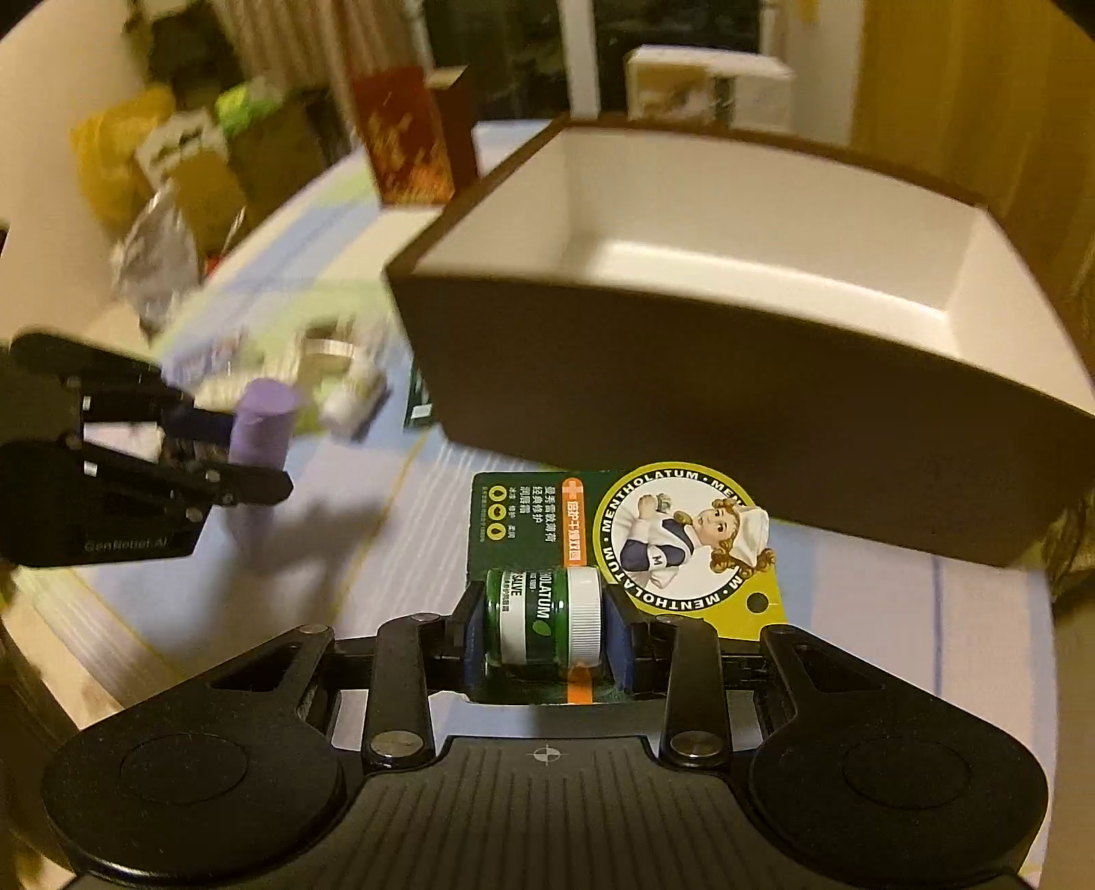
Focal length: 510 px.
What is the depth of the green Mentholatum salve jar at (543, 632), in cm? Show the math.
Physical span ~ 2.6 cm
Endpoints: (542, 570), (545, 667)
Span in pixels = sqrt((545 - 542)**2 + (667 - 570)**2) = 97 px
Depth = focal length * physical span / span in pixels = 510 * 2.6 / 97 = 13.7 cm
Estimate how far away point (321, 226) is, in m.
0.522
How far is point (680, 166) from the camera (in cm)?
32.8
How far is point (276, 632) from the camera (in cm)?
23.3
